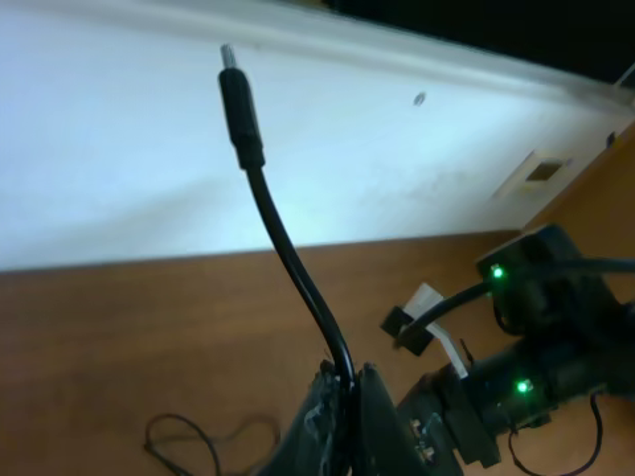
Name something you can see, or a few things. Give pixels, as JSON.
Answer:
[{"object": "plug", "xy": [236, 81]}]

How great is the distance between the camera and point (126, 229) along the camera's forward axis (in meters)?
0.60

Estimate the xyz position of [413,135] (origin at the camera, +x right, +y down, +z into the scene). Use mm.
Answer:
(145, -155, 638)

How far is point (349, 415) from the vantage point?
0.238ft

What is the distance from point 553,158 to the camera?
82.9 cm

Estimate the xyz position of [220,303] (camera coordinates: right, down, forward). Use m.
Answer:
(-0.144, 0.098, 0.662)

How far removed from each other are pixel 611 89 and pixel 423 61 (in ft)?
1.70

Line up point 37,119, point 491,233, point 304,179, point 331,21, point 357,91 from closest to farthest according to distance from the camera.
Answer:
1. point 37,119
2. point 331,21
3. point 357,91
4. point 304,179
5. point 491,233

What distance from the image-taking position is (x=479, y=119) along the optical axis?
2.158ft

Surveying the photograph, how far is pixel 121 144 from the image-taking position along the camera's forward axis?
0.49 metres

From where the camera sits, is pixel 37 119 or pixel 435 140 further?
pixel 435 140

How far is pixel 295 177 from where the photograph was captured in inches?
24.87

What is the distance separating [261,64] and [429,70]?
0.23 m

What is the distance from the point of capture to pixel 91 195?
534mm

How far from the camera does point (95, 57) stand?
1.341 feet

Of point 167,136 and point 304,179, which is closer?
point 167,136

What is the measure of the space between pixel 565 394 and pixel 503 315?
0.225 ft

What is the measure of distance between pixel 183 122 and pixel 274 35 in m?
0.14
